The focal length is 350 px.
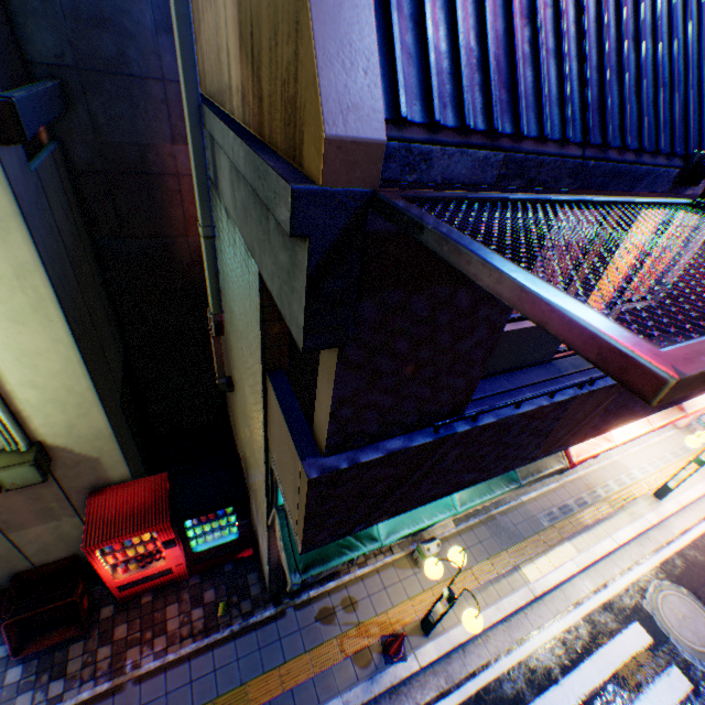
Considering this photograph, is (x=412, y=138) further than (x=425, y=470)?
No

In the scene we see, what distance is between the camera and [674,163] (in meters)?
2.22

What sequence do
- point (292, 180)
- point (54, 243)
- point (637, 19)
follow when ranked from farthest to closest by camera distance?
point (54, 243) > point (637, 19) > point (292, 180)

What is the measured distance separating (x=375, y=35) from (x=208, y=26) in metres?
2.61

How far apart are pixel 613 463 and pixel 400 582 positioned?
24.1 ft

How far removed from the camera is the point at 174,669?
18.1 ft

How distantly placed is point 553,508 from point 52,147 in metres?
11.7

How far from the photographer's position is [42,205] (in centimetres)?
376

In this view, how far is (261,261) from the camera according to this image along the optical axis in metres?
2.28

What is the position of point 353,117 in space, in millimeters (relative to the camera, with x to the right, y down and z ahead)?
(2, -828, 1241)

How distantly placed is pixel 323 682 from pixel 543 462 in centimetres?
512

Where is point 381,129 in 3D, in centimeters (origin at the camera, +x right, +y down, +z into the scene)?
(11, -82, 129)

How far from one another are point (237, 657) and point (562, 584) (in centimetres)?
655

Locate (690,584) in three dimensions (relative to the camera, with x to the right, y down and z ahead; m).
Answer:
(7.51, 5.16, 7.84)

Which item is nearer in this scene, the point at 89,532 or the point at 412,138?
the point at 412,138

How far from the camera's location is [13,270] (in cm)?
345

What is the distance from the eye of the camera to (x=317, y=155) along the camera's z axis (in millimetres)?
1278

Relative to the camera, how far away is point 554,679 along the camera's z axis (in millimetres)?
6211

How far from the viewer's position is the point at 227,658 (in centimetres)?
571

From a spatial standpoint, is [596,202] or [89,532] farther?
[89,532]

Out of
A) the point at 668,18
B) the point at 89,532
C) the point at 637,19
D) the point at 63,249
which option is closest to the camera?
the point at 637,19

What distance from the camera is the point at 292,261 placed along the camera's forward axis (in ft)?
5.41

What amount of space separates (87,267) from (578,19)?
6.03 m
